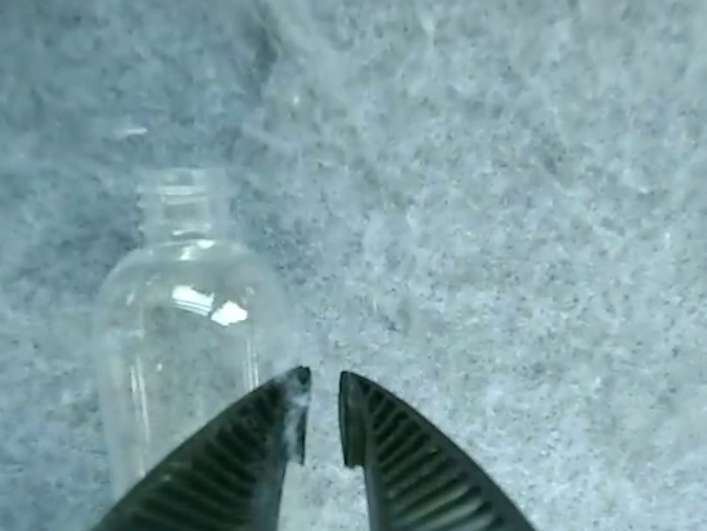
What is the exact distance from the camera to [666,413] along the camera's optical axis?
0.166 meters

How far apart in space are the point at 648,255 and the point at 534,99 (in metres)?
0.054

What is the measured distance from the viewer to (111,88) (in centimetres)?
14.0

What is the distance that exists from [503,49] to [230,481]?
0.119 meters

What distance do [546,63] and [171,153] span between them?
97mm

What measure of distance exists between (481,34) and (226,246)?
8.2cm

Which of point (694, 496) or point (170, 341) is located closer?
point (170, 341)

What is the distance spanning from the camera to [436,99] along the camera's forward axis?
14.7cm

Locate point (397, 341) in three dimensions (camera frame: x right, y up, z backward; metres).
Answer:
(0.012, -0.020, -0.155)

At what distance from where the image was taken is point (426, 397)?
15.8cm

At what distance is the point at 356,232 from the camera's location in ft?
0.491

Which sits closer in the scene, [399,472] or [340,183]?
[399,472]

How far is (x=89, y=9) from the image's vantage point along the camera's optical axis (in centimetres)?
13.7

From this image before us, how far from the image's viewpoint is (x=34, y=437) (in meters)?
0.148

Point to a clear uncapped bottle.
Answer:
[185, 332]

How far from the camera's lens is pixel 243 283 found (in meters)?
0.142

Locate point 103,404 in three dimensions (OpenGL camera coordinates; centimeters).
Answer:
(-6.3, -3.5, -14.8)

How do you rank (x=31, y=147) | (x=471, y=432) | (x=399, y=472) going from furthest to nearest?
(x=471, y=432)
(x=31, y=147)
(x=399, y=472)
